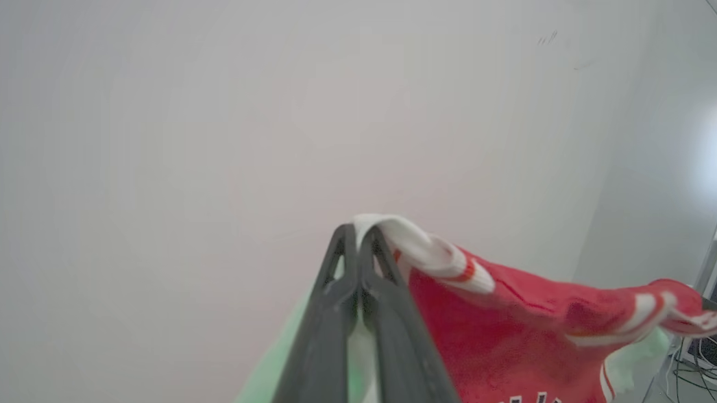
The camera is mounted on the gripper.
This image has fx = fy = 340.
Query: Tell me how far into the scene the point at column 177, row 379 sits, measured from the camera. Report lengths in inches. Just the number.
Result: 12.1
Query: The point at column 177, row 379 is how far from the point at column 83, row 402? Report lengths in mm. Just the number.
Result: 73
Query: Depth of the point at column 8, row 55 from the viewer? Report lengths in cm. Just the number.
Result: 23.2
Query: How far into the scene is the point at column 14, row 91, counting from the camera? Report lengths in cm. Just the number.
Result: 22.8
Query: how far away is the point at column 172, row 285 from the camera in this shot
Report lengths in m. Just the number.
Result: 0.318
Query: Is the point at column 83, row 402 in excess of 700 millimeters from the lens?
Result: Nope
